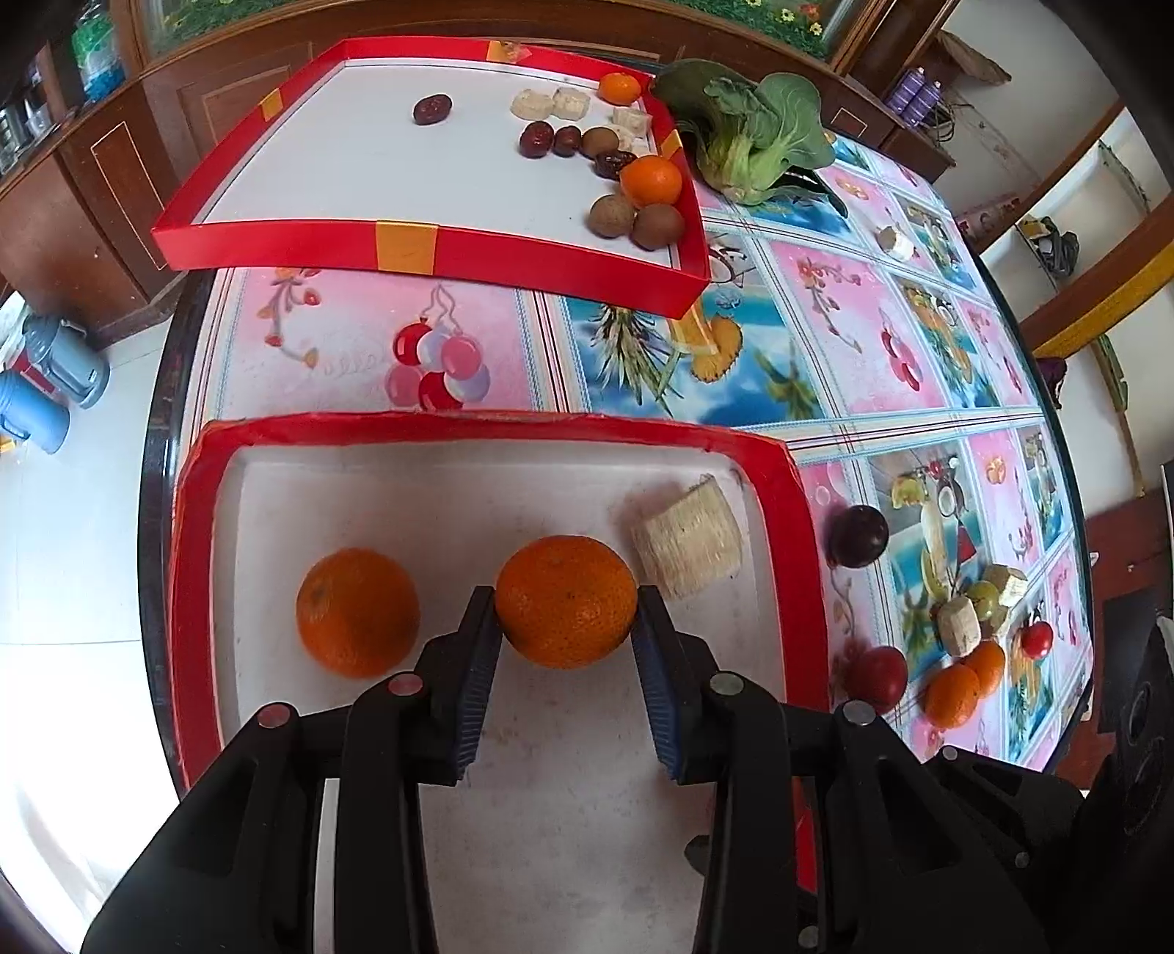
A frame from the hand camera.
With image x growing to the right, if the target is the small orange seen at (564, 597) and the gripper is at the tomato seen at (878, 677), is the error (target x minus gripper x) negative or positive?
Negative.
To get the tomato seen at (878, 677) centred in the shot as soon as possible, should the camera turn right or left?
Right.
